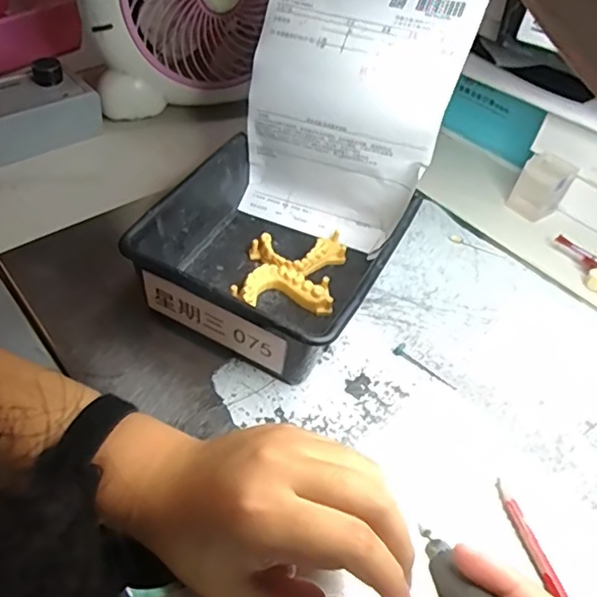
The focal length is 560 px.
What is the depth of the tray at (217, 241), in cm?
42.2
